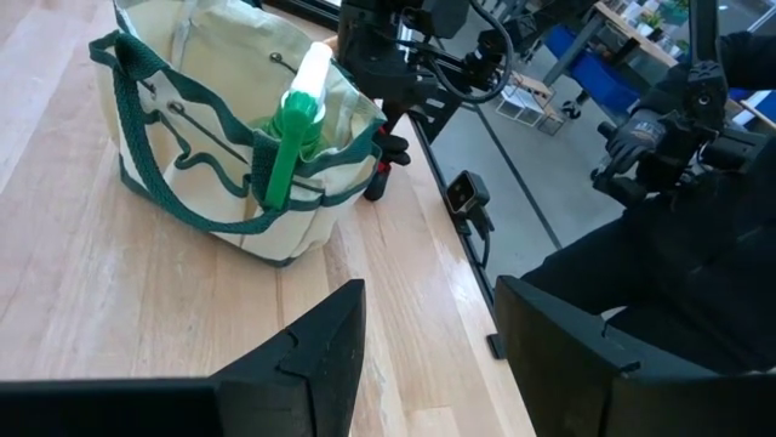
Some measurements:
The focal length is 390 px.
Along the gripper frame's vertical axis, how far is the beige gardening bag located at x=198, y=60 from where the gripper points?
The gripper should go 0.07 meters up.
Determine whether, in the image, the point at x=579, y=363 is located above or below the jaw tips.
In the image, the point at x=579, y=363 is below the jaw tips.
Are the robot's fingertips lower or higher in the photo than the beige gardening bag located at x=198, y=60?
The robot's fingertips are lower in the photo.
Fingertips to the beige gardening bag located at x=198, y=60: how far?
Distance is 0.32 meters.
